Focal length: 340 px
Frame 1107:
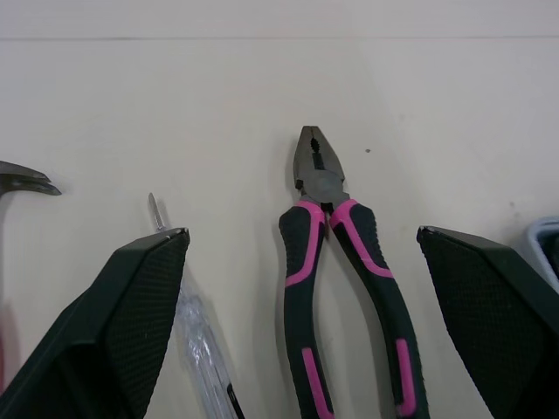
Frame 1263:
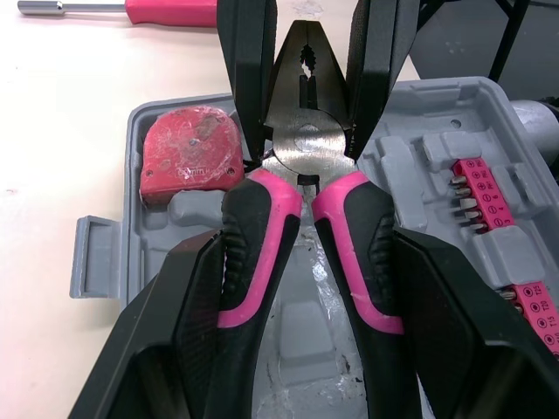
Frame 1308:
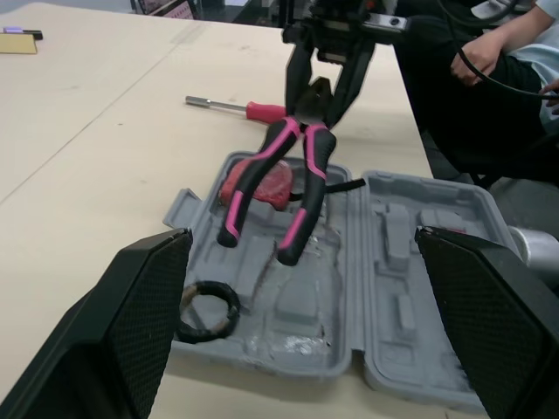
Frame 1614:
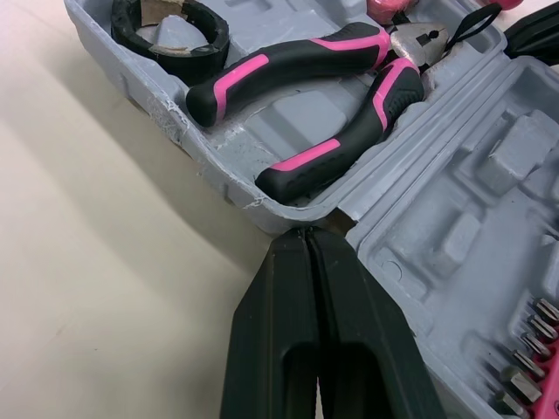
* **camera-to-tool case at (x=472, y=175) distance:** 140 mm.
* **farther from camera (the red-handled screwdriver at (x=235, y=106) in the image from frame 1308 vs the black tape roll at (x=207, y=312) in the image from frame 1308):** The red-handled screwdriver.
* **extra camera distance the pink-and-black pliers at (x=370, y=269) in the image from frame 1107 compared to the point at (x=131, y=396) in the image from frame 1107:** 95 mm.
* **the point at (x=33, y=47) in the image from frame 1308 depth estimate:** 560 mm.
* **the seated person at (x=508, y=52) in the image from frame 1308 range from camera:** 858 mm.
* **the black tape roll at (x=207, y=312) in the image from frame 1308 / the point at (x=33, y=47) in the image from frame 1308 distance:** 594 mm.
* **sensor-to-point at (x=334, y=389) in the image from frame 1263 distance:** 164 mm.
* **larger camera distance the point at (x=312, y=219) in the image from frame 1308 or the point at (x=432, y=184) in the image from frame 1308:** The point at (x=432, y=184) in the image from frame 1308.
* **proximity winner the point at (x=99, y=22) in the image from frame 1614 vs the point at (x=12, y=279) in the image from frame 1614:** The point at (x=12, y=279) in the image from frame 1614.
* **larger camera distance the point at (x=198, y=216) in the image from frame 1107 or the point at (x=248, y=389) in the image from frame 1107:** The point at (x=198, y=216) in the image from frame 1107.
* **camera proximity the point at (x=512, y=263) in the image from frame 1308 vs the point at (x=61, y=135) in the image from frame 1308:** The point at (x=512, y=263) in the image from frame 1308.
